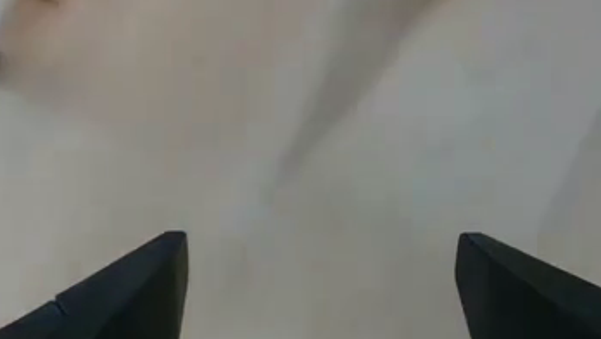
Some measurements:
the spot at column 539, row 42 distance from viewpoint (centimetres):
16.6
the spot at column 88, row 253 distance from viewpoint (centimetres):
16.4
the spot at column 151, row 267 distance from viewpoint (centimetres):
8.6
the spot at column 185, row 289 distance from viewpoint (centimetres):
10.4
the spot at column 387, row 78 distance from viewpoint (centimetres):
16.6
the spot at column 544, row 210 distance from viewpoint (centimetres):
16.1
